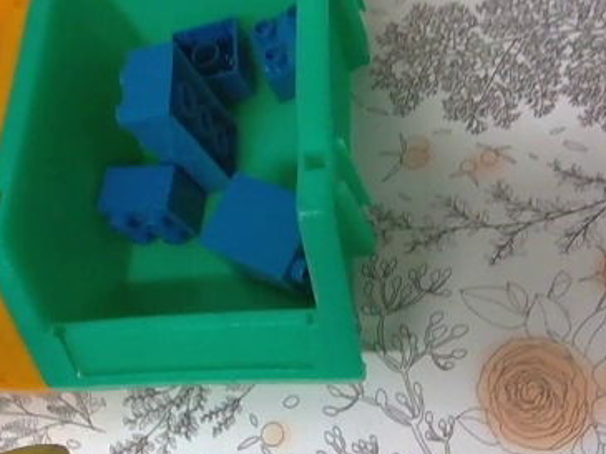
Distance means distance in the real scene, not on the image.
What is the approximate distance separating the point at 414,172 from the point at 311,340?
9.1 cm

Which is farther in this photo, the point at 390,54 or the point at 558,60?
the point at 390,54

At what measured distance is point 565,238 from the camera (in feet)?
0.778

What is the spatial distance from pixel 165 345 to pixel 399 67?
0.511 ft

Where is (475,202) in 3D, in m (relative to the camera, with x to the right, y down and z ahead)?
(0.068, -0.010, 0.253)

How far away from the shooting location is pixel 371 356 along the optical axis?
0.802ft

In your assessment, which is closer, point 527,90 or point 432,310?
point 432,310

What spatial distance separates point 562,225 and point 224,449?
15.4 cm

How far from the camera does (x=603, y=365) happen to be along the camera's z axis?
0.713ft

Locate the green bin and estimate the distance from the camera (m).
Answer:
(200, 346), 0.224 m

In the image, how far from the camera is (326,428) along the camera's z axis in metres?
0.240

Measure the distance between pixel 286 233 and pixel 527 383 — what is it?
10.0 cm

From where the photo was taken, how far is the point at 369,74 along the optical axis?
0.291 m

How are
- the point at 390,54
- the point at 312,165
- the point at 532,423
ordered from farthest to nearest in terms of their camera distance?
the point at 390,54 → the point at 532,423 → the point at 312,165

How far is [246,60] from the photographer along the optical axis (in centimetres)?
29.8

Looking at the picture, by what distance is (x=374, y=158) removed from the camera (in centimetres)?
27.4

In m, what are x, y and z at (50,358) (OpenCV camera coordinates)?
(-0.090, 0.047, 0.236)

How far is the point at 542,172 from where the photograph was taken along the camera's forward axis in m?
0.249
